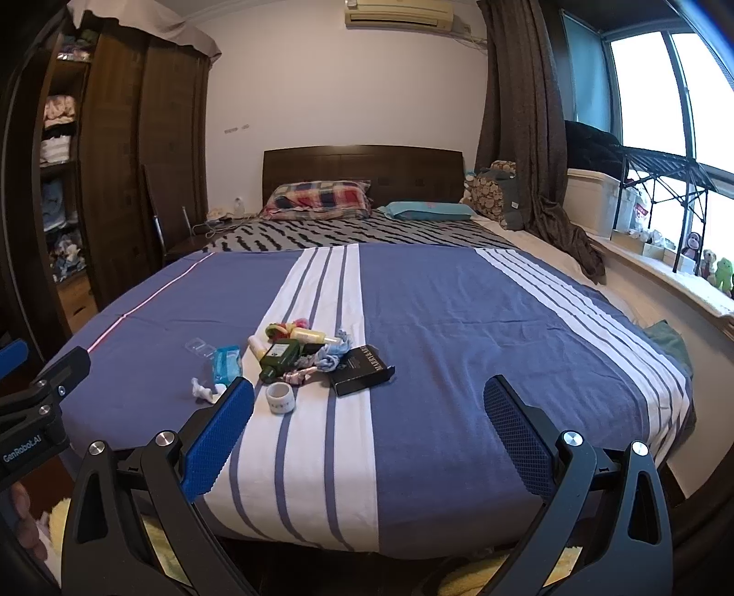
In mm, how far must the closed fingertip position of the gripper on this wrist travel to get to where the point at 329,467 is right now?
182

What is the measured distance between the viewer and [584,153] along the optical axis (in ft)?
3.160

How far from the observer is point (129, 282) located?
1212 millimetres

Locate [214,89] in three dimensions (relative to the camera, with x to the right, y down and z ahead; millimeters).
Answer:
(-1227, -1724, 1551)

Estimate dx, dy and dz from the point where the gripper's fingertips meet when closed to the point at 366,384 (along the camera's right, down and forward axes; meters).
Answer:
(-0.001, 0.068, 0.218)

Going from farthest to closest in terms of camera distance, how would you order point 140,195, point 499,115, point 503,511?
point 499,115 > point 140,195 > point 503,511

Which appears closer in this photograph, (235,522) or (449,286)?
(235,522)

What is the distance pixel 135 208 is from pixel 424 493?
1.863 metres

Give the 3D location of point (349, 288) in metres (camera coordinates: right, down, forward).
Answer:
(-0.039, -0.031, 0.661)

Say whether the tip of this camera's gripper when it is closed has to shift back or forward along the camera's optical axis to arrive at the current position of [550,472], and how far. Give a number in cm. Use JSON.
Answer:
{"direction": "back", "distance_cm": 7.4}

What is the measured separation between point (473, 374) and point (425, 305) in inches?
9.21

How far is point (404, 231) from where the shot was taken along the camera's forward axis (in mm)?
1309

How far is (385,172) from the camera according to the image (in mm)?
1852

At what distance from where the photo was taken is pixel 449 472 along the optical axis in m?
0.244

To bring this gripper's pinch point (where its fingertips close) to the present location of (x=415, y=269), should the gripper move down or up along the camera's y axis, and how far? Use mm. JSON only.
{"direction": "up", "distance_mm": 127}

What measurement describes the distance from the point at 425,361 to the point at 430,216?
1.354 meters

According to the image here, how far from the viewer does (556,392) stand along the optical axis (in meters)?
0.321

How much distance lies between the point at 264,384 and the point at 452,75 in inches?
91.56

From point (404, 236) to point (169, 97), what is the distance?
1868mm

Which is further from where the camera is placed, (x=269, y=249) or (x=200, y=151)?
(x=200, y=151)

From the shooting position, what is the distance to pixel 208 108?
1624mm

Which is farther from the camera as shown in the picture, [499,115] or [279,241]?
[499,115]

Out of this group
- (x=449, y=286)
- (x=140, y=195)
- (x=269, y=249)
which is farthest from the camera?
(x=140, y=195)

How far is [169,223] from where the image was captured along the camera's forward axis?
1.431 metres

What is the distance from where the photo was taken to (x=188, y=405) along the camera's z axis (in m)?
0.306

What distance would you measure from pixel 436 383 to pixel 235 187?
85.79 inches

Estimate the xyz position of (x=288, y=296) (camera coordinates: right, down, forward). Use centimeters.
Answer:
(-17.8, -1.2, 63.0)
